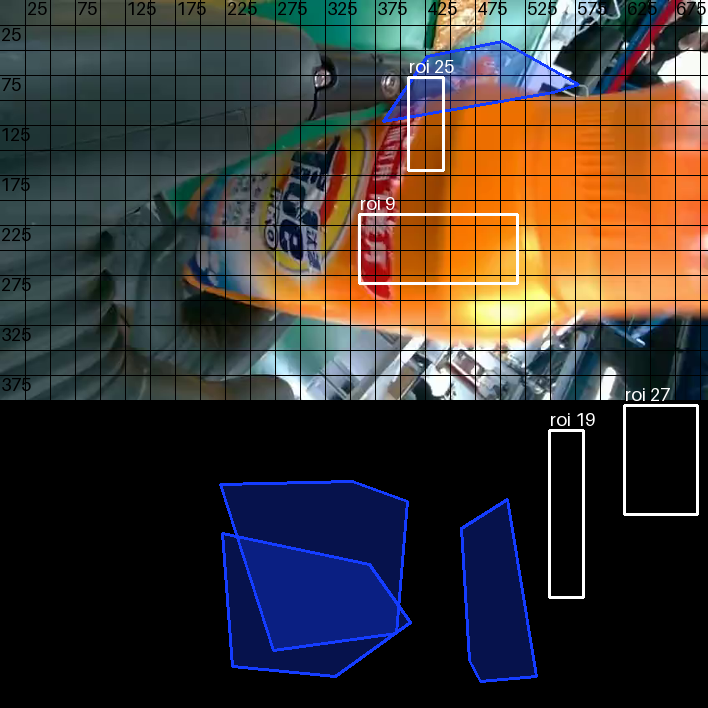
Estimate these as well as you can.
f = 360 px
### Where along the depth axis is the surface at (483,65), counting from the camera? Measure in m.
0.500 m

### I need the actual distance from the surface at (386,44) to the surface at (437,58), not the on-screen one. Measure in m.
0.124 m

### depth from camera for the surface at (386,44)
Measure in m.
0.379 m

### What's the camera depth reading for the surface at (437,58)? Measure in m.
0.476 m

